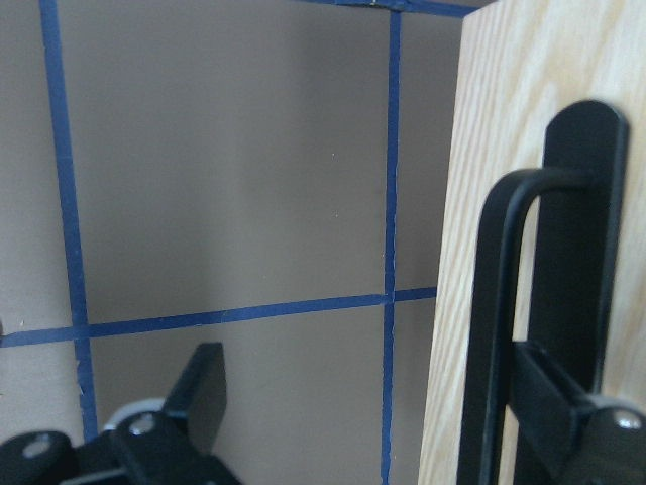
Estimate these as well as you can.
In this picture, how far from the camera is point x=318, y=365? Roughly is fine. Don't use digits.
four hundred two millimetres
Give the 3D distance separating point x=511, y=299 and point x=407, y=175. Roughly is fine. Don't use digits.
two hundred seventy-three millimetres
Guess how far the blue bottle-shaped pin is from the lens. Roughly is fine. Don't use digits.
no blue bottle-shaped pin in view
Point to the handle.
x=494, y=332
